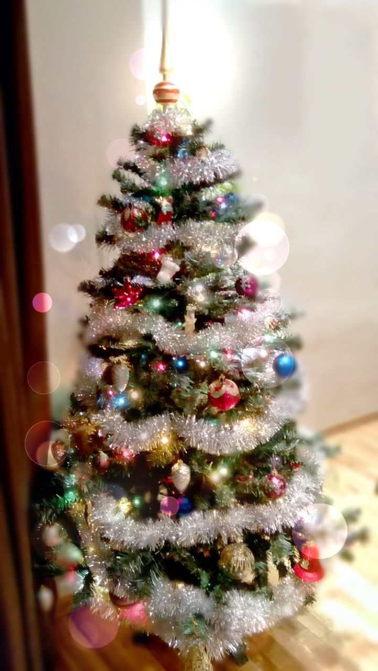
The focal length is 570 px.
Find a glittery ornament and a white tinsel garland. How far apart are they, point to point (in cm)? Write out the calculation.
Glittery ornament: pixel (237, 562), depth ≈ 115.7 cm
White tinsel garland: pixel (201, 519), depth ≈ 114.4 cm
Difference across the image ≈ 11.9 cm
Depth difference = 115.7 - 114.4 = 1.3 cm
Straight-line distance = √(difference across the image² + depth difference²) = √(11.9² + 1.3²) = 12.0 cm
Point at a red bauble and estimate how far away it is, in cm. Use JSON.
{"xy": [310, 564], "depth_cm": 122.6}
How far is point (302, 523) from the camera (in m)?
1.22
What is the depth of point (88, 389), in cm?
126.4
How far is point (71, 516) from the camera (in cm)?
128.7
